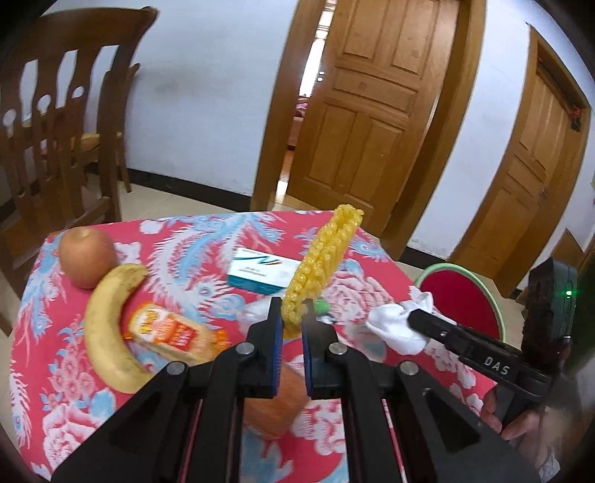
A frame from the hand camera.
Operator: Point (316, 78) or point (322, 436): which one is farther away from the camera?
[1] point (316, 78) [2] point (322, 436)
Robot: [1] point (316, 78)
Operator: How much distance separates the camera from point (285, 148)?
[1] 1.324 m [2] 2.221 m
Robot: [1] 1.324 m
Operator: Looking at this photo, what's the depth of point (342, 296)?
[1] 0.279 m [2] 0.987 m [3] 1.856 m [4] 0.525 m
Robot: [1] 0.279 m
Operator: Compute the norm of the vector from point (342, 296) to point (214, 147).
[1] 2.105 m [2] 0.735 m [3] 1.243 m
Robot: [3] 1.243 m
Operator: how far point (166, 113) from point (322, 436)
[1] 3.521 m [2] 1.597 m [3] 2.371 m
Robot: [2] 1.597 m
